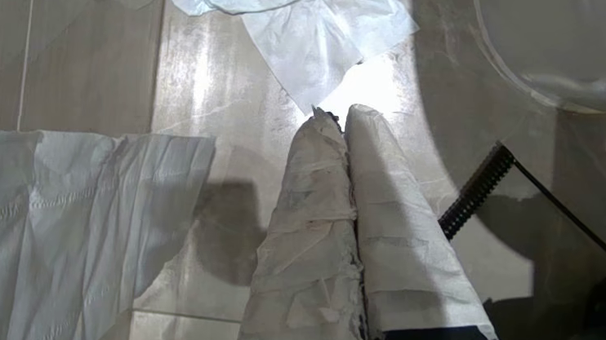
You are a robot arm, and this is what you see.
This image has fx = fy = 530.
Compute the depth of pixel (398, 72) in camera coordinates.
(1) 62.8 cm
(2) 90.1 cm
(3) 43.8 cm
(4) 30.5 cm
(1) 62.8 cm
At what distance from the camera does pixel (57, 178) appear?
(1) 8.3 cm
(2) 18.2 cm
(2) 18.2 cm
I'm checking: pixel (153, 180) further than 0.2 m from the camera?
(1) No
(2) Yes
(2) Yes
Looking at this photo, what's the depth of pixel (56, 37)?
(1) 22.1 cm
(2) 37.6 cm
(2) 37.6 cm
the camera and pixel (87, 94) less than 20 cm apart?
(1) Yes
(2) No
(2) No
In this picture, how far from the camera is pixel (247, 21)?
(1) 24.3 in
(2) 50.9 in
(1) 24.3 in
